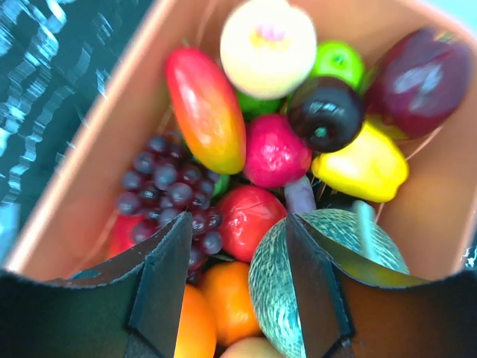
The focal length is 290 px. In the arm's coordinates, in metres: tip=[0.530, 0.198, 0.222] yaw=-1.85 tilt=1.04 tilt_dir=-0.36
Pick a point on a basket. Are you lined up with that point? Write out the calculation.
Basket: pixel (90, 171)
Spot straight below the gripper: (223, 224)
Offset right in the image ≈ -0.096 m
Offset up in the image ≈ 0.036 m
Image right, in the arm's axes = (cos(yaw), sin(yaw)) = (cos(-1.85), sin(-1.85)) = (-0.276, -0.961)
Image up, in the arm's axes = (-sin(yaw), cos(yaw)) = (0.961, -0.276)
Move = offset right * image right + offset up * image up = -0.096 * (-0.276, -0.961) + 0.036 * (0.961, -0.276) = (0.061, 0.082) m
Target = tip + move = (0.530, 0.198) + (0.061, 0.082) = (0.591, 0.280) m
Distance to move = sqrt(0.061^2 + 0.082^2) = 0.102 m
Lined up (within 0.02 m)? 0.102 >= 0.02, so no
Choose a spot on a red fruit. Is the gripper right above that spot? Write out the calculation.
Red fruit: pixel (249, 216)
Spot straight below the gripper: (223, 224)
Offset right in the image ≈ 0.025 m
Offset up in the image ≈ 0.007 m
Image right, in the arm's axes = (cos(yaw), sin(yaw)) = (cos(-1.85), sin(-1.85)) = (-0.276, -0.961)
Image up, in the arm's axes = (-sin(yaw), cos(yaw)) = (0.961, -0.276)
Move = offset right * image right + offset up * image up = 0.025 * (-0.276, -0.961) + 0.007 * (0.961, -0.276) = (0.000, -0.026) m
Target = tip + move = (0.530, 0.198) + (0.000, -0.026) = (0.530, 0.172) m
Distance to move = sqrt(0.000^2 + (-0.026)^2) = 0.026 m
Lined up (within 0.02 m)? 0.026 >= 0.02, so no
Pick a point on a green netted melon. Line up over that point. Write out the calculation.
Green netted melon: pixel (272, 291)
Spot straight below the gripper: (223, 224)
Offset right in the image ≈ 0.029 m
Offset up in the image ≈ -0.046 m
Image right, in the arm's axes = (cos(yaw), sin(yaw)) = (cos(-1.85), sin(-1.85)) = (-0.276, -0.961)
Image up, in the arm's axes = (-sin(yaw), cos(yaw)) = (0.961, -0.276)
Move = offset right * image right + offset up * image up = 0.029 * (-0.276, -0.961) + (-0.046) * (0.961, -0.276) = (-0.052, -0.015) m
Target = tip + move = (0.530, 0.198) + (-0.052, -0.015) = (0.478, 0.183) m
Distance to move = sqrt((-0.052)^2 + (-0.015)^2) = 0.054 m
Lined up to begin with (within 0.02 m)? 0.054 >= 0.02, so no
